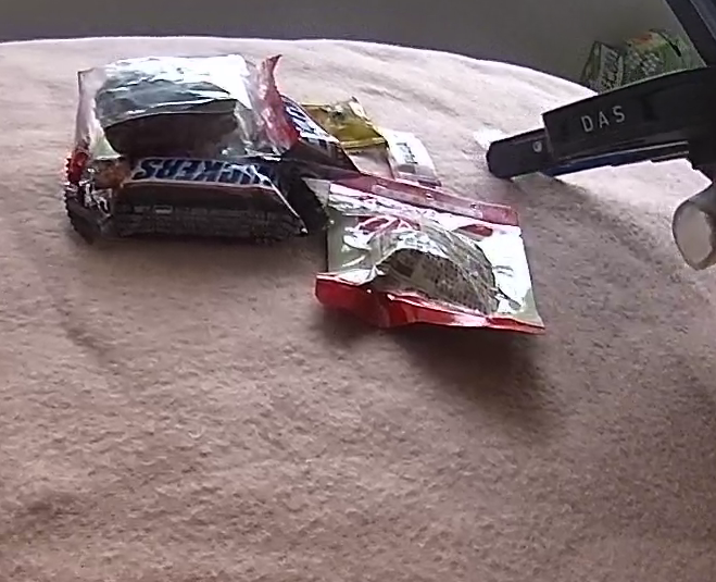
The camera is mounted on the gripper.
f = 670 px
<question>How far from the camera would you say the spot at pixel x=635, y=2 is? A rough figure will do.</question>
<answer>0.95 m</answer>
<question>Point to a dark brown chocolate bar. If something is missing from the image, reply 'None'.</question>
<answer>x=199, y=195</answer>
